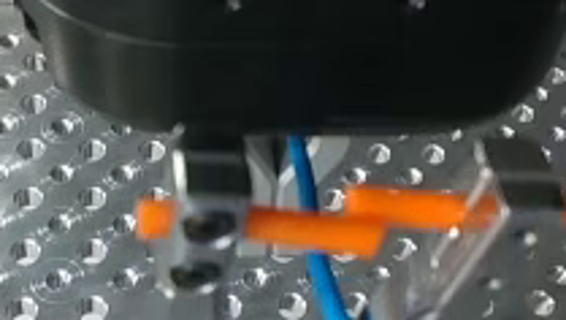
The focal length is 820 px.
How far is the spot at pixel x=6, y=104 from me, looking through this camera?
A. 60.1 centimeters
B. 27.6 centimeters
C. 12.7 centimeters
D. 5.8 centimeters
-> B. 27.6 centimeters
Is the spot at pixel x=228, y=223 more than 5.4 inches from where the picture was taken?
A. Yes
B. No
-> B. No
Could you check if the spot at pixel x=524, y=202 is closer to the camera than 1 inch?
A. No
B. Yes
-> A. No
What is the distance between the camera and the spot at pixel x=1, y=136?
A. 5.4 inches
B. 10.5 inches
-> B. 10.5 inches
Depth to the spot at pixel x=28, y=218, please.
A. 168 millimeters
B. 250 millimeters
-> B. 250 millimeters
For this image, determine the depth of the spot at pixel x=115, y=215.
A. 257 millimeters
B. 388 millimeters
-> A. 257 millimeters
